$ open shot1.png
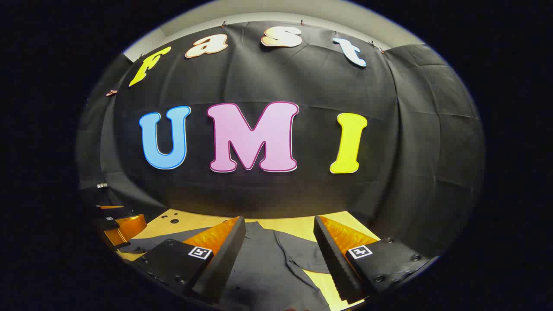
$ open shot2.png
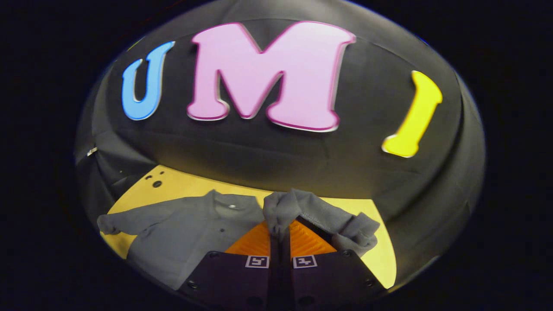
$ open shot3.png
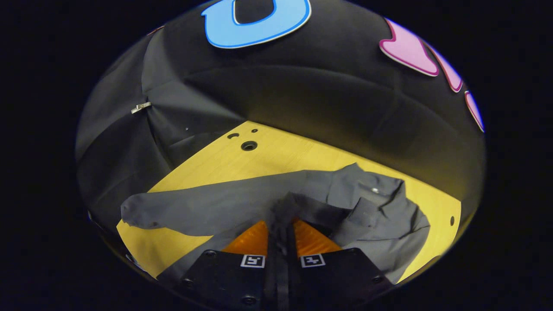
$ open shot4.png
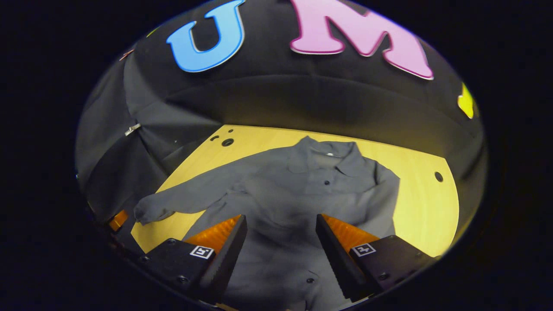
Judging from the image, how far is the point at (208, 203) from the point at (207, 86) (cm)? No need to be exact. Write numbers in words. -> Forty-five centimetres
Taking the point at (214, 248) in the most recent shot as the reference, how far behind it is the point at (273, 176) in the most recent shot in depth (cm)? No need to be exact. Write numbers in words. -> Twenty-nine centimetres
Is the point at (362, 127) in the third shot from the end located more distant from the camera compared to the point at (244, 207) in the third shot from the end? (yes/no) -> No
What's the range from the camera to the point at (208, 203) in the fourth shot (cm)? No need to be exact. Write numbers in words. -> Thirty-one centimetres
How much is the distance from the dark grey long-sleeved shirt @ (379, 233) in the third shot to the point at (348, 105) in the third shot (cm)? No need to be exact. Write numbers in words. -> Thirty-two centimetres
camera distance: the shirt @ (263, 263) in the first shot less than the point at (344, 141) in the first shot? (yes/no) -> Yes
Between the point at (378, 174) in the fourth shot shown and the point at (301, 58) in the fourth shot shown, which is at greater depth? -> The point at (378, 174) in the fourth shot shown
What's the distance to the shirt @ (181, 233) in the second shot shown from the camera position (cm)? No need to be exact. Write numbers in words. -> Twenty-eight centimetres
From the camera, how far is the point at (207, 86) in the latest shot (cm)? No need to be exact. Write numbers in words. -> Thirty-nine centimetres
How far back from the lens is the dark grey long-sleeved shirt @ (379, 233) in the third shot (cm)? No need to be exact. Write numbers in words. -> Nineteen centimetres
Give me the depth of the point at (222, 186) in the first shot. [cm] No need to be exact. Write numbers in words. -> Fifty-eight centimetres
